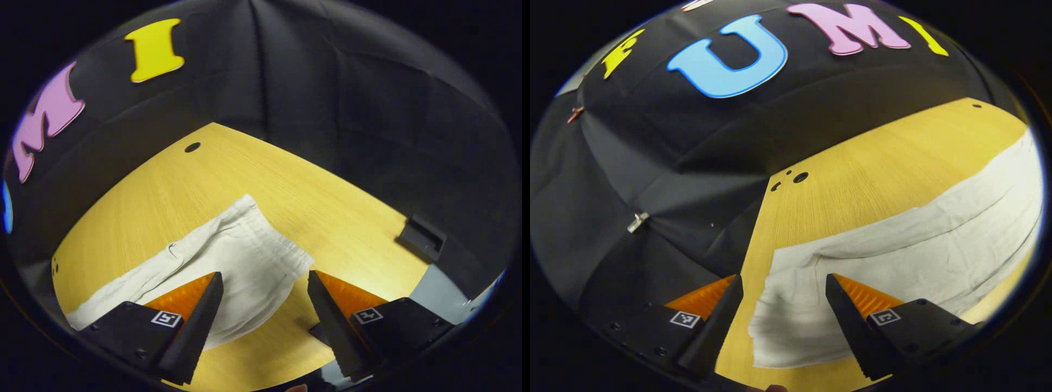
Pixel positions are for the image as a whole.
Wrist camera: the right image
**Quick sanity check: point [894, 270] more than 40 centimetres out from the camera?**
No.

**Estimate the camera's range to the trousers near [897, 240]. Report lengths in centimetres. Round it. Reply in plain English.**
In this image, the depth of the trousers near [897, 240] is roughly 19 centimetres.

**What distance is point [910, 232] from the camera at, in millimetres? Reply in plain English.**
Relative to the camera, point [910, 232] sits at a depth of 189 millimetres.

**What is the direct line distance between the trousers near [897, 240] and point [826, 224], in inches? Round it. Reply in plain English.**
The vector from the trousers near [897, 240] to point [826, 224] has a length of 6 inches.

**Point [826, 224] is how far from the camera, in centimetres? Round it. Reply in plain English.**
Along the camera's viewing axis, point [826, 224] is 32 centimetres out.

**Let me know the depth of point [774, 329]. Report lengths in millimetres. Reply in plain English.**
Point [774, 329] lies at roughly 167 millimetres from the camera.

